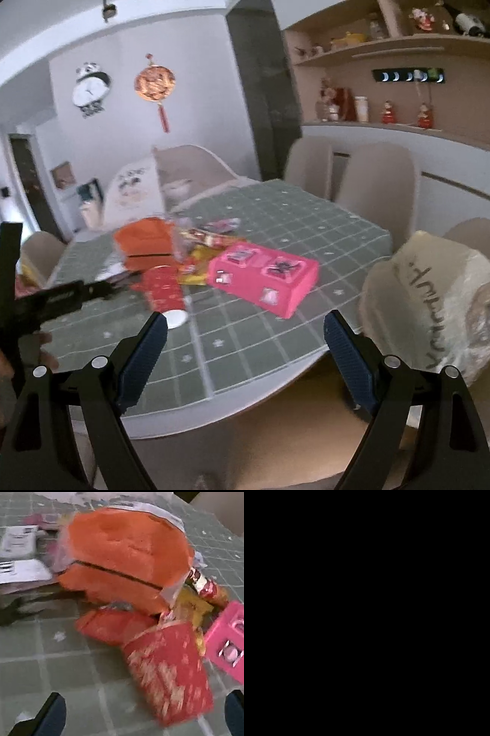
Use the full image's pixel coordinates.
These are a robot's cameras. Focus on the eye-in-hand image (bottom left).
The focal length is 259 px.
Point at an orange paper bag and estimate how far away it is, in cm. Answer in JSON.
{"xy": [126, 553], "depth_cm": 26.5}
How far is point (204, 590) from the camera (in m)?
0.344
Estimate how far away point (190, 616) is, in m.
0.318
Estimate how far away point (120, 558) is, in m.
0.266
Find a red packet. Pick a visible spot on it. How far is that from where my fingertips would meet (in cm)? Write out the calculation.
Where the fingertips would meet: at (144, 700), depth ≈ 13.1 cm
Red packet: at (168, 675), depth ≈ 19.9 cm
Ahead = object depth - fingertip depth = 19.9 - 13.1 = 6.8 cm
Right of the fingertips ≈ 1.9 cm
Down from the fingertips ≈ -0.2 cm
Straight-line distance = √(ahead² + right² + down²) = √(6.8² + 1.9² + (-0.2)²) = 7.1 cm
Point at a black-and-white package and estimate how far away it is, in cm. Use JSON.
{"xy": [17, 565], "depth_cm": 25.5}
